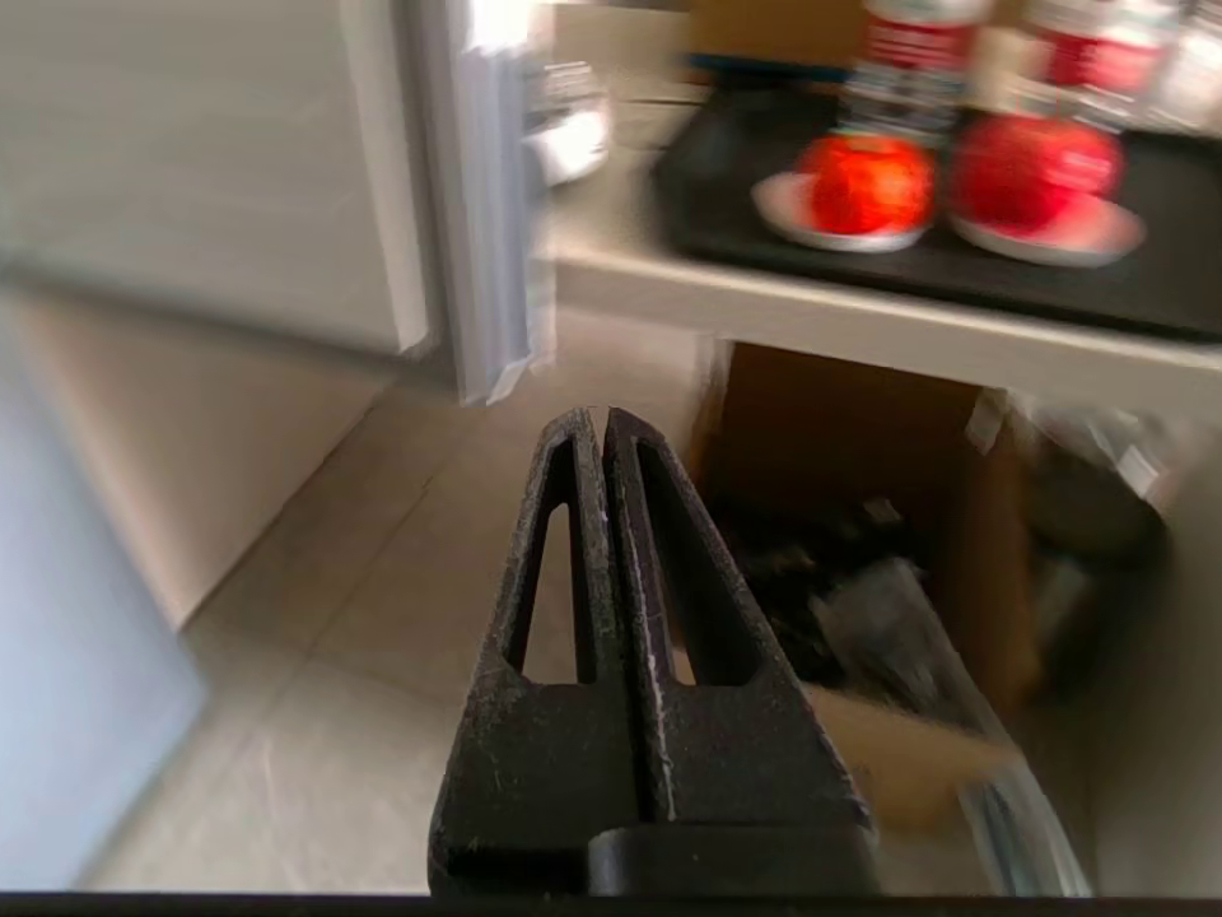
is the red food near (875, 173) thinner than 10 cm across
yes
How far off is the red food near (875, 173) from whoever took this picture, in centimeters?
The red food near (875, 173) sits about 51.9 cm away.
